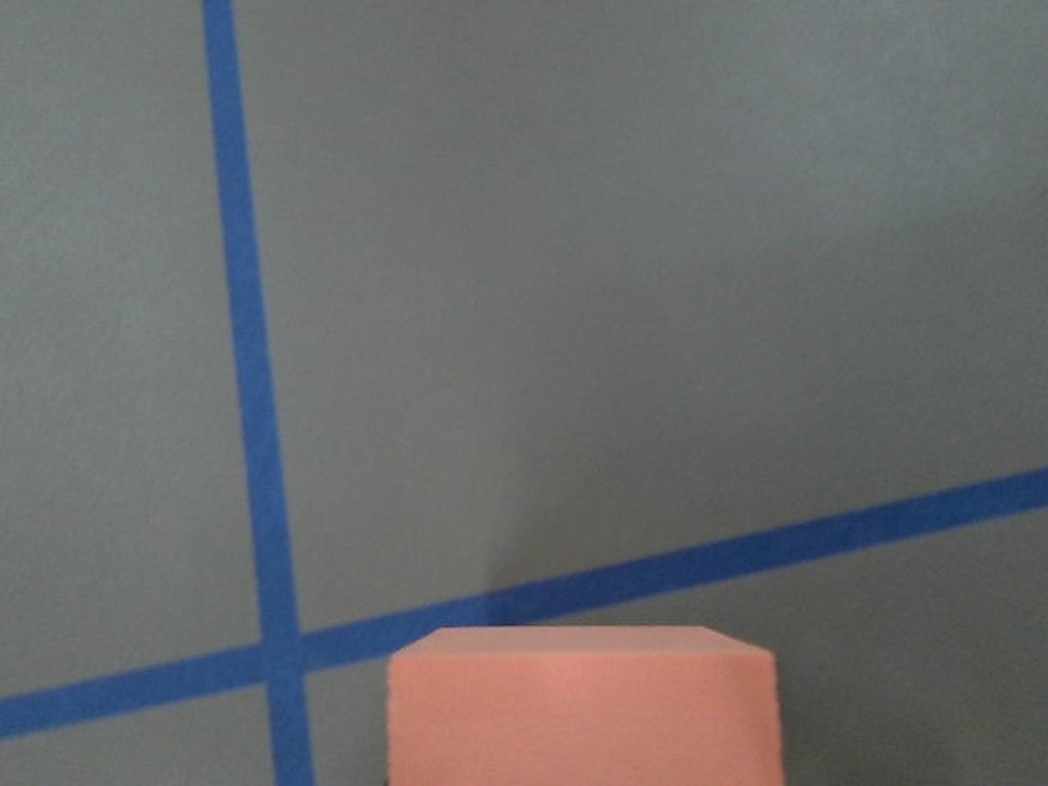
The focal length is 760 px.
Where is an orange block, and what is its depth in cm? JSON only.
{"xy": [493, 704], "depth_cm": 12.4}
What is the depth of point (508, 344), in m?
0.22
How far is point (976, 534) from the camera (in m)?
0.20
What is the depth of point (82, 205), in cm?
23.4
